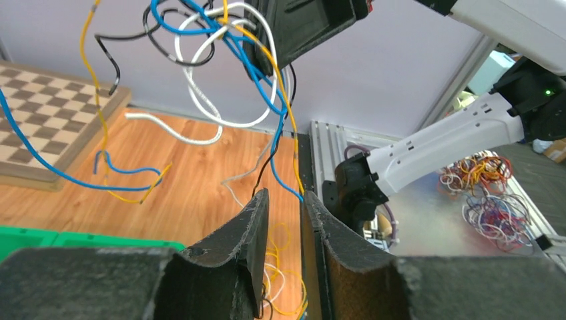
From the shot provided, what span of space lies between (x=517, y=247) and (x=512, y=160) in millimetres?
2427

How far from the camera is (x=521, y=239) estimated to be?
58.7cm

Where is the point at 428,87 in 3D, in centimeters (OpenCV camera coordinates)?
(34.0, -18.3, 69.6)

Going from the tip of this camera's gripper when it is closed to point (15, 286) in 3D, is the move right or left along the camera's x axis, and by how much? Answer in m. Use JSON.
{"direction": "left", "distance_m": 0.029}

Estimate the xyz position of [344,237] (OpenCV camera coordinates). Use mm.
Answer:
(17, 23, 88)

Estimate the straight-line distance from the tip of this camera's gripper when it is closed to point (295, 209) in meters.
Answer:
0.409

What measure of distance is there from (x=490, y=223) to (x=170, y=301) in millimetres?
725

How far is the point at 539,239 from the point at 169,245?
751 mm

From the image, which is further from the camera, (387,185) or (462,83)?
(462,83)

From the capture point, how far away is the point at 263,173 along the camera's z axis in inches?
23.62

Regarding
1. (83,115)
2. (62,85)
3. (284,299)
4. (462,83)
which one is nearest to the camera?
(284,299)

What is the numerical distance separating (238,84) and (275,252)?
40.6 cm

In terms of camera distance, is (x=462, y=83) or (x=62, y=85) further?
(x=462, y=83)

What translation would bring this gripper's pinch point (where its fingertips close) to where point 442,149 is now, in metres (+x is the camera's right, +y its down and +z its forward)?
(0.214, -0.036, 0.248)

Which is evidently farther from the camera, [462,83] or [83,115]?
[462,83]

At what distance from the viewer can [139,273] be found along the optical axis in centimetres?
3.2

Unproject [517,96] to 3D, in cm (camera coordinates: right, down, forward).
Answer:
(28.6, -8.3, 35.6)

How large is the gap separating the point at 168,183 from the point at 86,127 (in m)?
0.192

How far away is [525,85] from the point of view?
1.150ft

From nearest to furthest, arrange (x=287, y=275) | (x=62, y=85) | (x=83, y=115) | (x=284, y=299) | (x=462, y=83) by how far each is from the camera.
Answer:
(x=284, y=299)
(x=287, y=275)
(x=83, y=115)
(x=62, y=85)
(x=462, y=83)

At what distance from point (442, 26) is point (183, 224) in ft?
2.102

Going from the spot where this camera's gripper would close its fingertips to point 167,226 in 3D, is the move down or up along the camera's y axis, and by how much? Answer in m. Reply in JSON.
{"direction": "down", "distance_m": 0.086}

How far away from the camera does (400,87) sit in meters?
0.697

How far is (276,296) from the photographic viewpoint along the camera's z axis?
429 millimetres

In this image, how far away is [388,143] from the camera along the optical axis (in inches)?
30.63

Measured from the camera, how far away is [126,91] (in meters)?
0.640

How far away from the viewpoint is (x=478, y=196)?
0.661 metres
